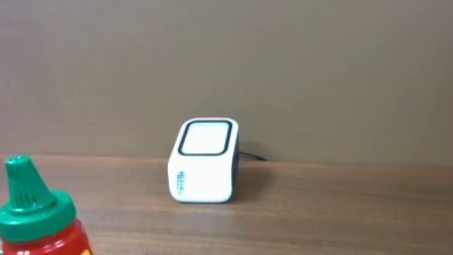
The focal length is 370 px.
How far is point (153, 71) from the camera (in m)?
0.60
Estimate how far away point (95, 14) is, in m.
0.57
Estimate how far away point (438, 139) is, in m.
0.59
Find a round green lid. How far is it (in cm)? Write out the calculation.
Position in the image: (35, 216)
Edge pixels: (35, 167), (35, 239)
Size in pixels = 239 - 167 = 72 px
Physical size ~ 4.3 cm
Distance = focal length * physical size / size in pixels = 370 * 4.3 / 72 = 22.1 cm
